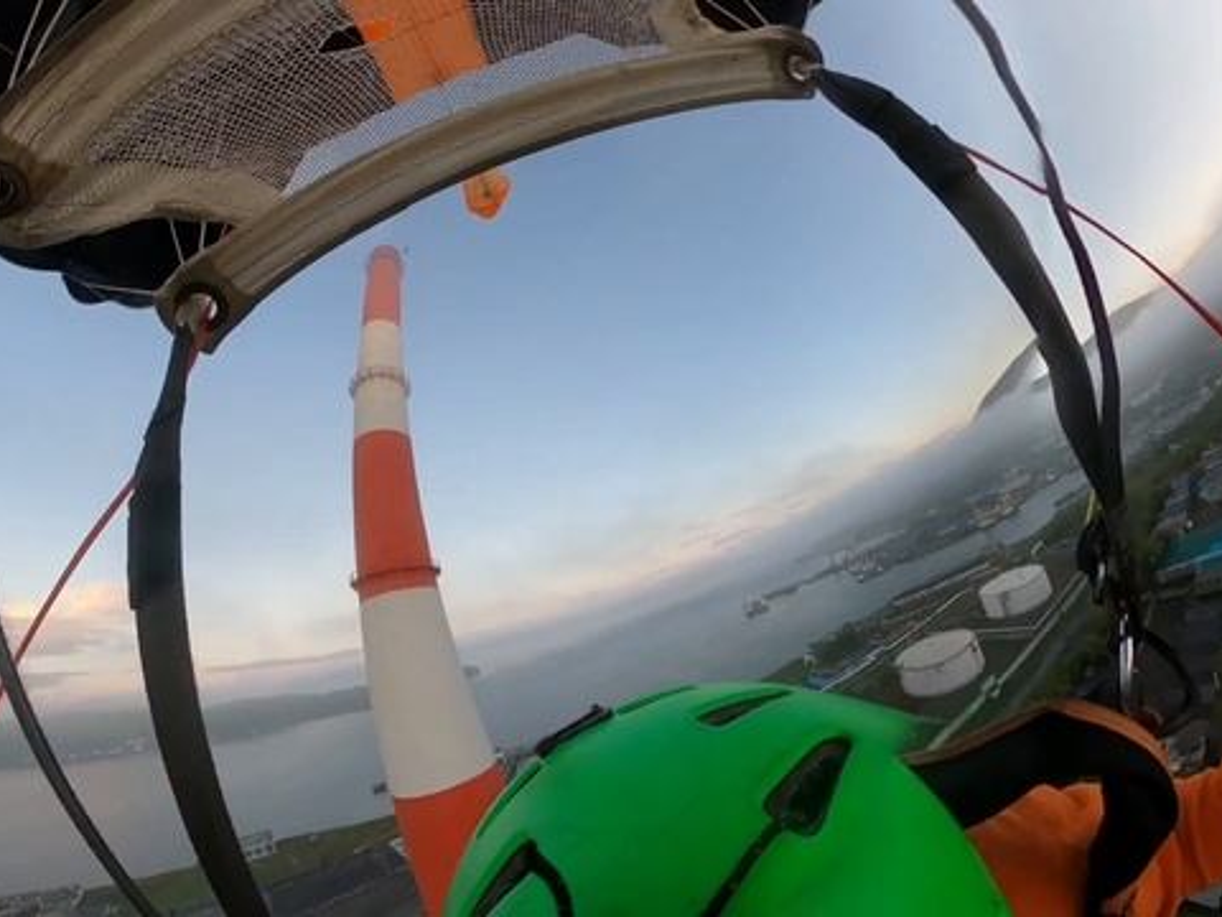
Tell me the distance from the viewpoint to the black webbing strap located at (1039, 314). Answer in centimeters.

65.0 centimetres

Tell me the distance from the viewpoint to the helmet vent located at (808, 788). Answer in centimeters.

53.4 centimetres

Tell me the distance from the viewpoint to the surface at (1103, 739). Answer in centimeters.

54.9 centimetres

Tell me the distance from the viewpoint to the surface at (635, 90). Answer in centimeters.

82.5 centimetres

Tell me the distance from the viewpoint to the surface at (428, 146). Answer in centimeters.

81.6 centimetres

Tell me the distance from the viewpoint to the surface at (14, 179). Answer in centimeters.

67.0 centimetres

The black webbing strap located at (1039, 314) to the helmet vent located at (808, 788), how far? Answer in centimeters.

35.5 centimetres

